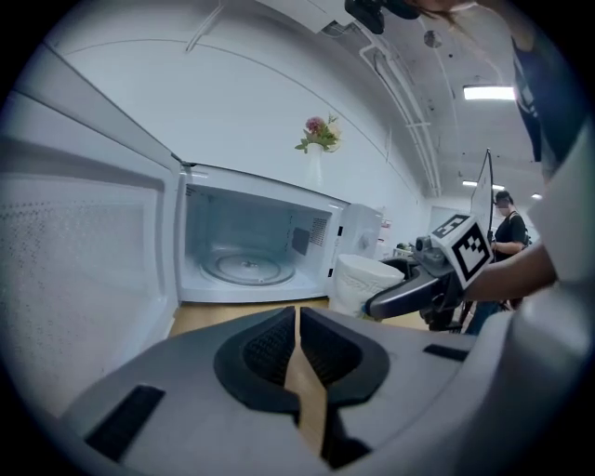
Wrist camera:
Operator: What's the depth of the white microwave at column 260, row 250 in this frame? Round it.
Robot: 51 cm
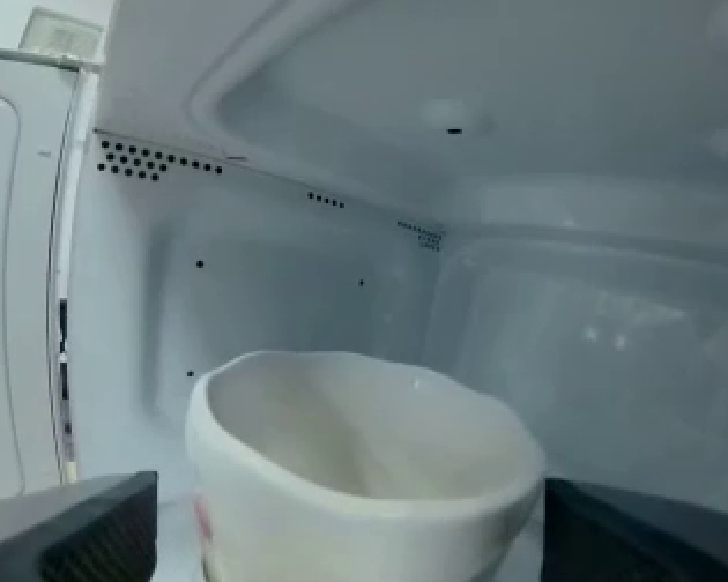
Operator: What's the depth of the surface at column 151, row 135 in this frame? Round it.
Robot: 13 cm
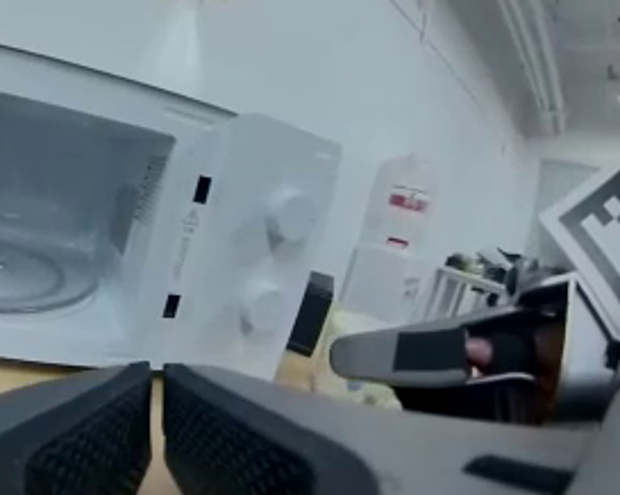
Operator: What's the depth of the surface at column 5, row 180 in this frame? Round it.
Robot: 33 cm
